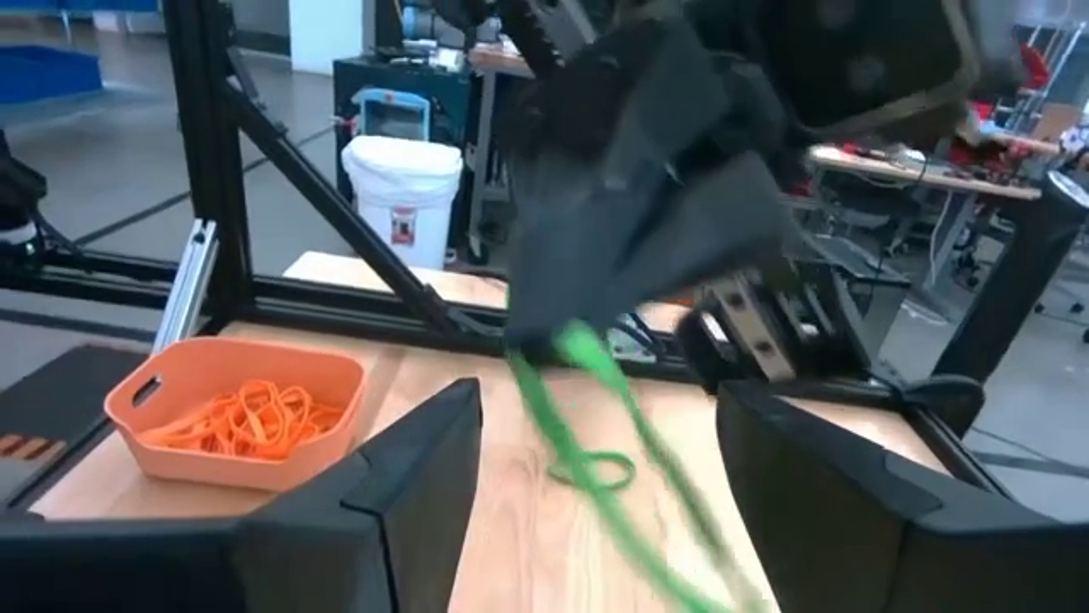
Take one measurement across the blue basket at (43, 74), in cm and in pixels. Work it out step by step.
Actual span ≈ 27.7 cm
Edges: (51, 48), (51, 97)
Span in pixels = 97 − 48 = 49 px
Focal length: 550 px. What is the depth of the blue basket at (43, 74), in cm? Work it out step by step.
Distance from the camera = focal length × actual span ÷ span in pixels = 550 × 27.7 ÷ 49 = 310.9 cm
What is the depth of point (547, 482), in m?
0.44
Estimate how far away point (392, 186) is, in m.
2.17
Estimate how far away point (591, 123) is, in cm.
13.6
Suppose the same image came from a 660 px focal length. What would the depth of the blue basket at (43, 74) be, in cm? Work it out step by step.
Distance from the camera = focal length × actual span ÷ span in pixels = 660 × 27.7 ÷ 49 = 373.1 cm
